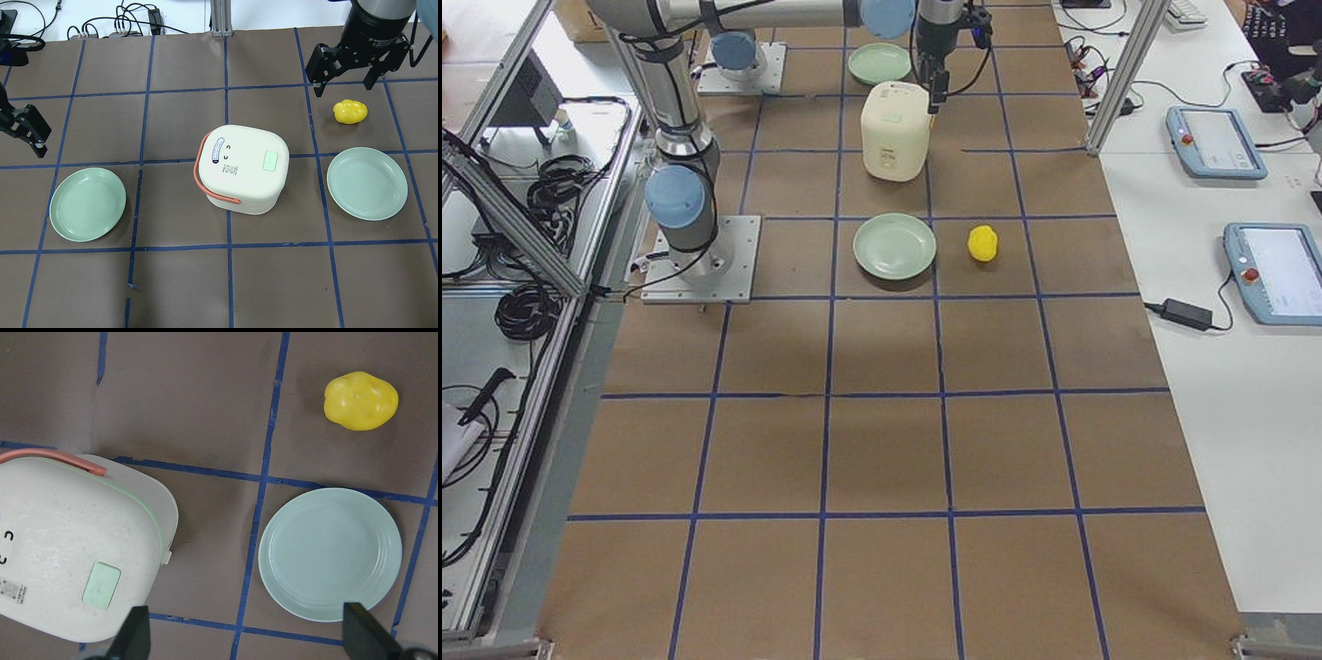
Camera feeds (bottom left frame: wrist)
How much jaw opening does the green button @ (101,584) require? (Unit: cm) No need to be exact. Digits only.
3
Find the depth of the green button @ (101,584). (Unit: cm) No need to be exact. Digits only.
29
